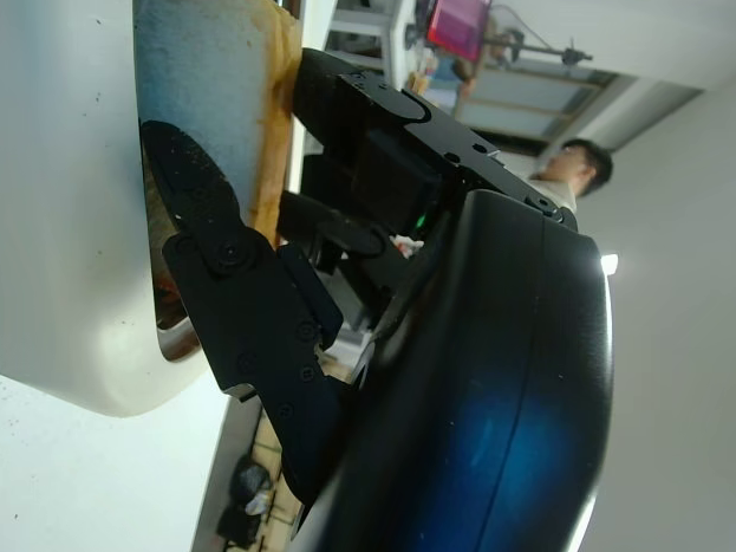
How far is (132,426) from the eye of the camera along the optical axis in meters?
0.346

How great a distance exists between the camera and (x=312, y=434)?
66mm

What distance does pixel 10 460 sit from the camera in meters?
0.224

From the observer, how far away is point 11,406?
0.215 metres

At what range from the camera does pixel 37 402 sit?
0.234 m

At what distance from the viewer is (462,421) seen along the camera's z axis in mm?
54

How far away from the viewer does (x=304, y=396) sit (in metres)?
0.068

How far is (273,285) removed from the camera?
75mm
